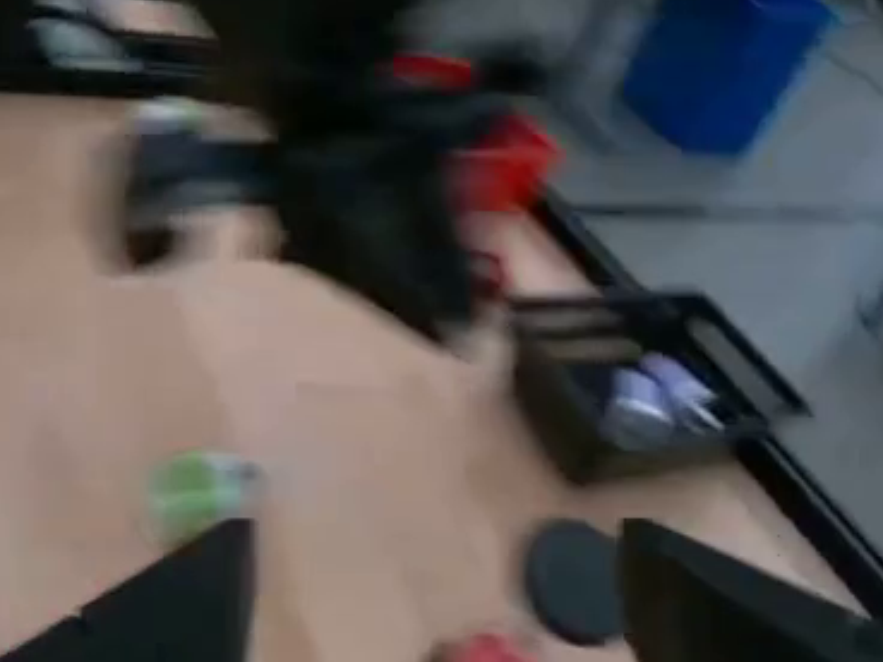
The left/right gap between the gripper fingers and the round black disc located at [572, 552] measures 9 centimetres to the right.
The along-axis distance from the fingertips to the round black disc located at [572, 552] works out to 24 centimetres.
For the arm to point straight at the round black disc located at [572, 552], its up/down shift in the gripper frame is 14 centimetres down.
